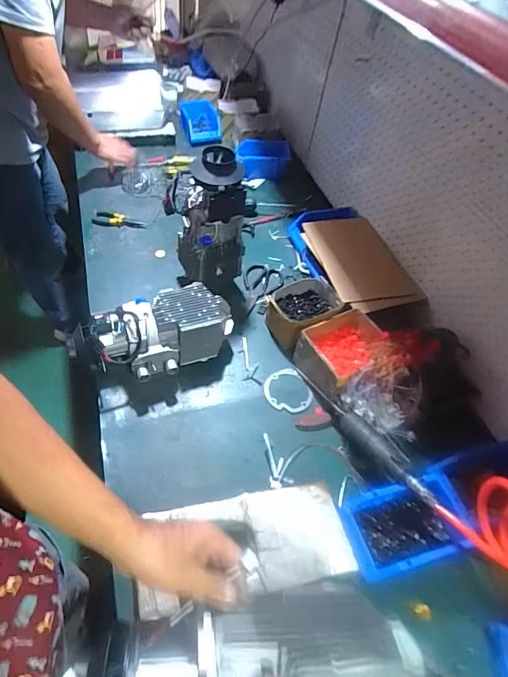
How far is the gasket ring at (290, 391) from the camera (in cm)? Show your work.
Endpoints: (274, 372), (303, 412)
Physical size ≈ 10.4 cm
Apparent size = sqrt((303 - 274)^2 + (412 - 372)^2) = 49 px
Focal length ≈ 410 px
Distance = focal length * physical size / apparent size = 410 * 10.4 / 49 = 87.0 cm
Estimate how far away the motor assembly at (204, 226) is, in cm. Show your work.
Endpoints: (204, 147), (233, 281)
Physical size ≈ 29.6 cm
Apparent size = sqrt((233 - 204)^2 + (281 - 147)^2) = 137 px
Distance = focal length * physical size / apparent size = 410 * 29.6 / 137 = 88.6 cm
